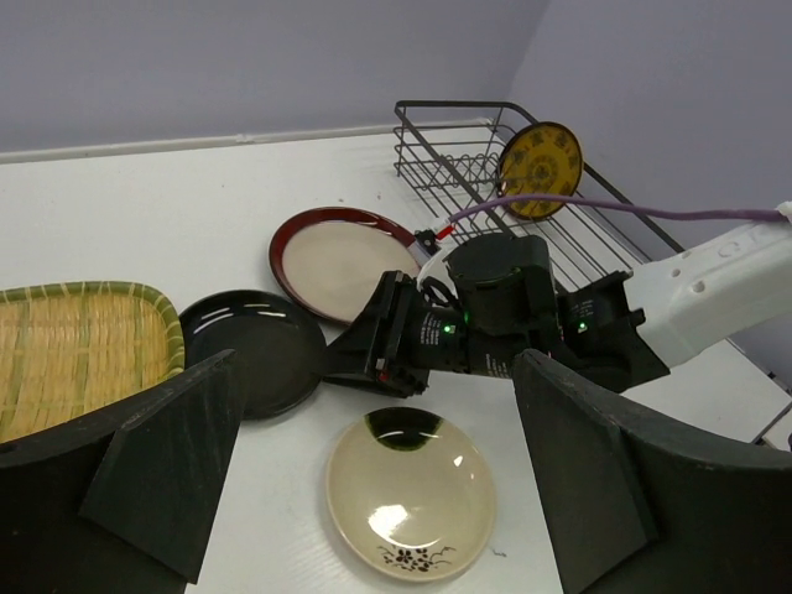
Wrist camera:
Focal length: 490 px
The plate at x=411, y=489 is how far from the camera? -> 42.8 centimetres
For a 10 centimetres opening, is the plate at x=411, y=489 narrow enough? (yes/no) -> no
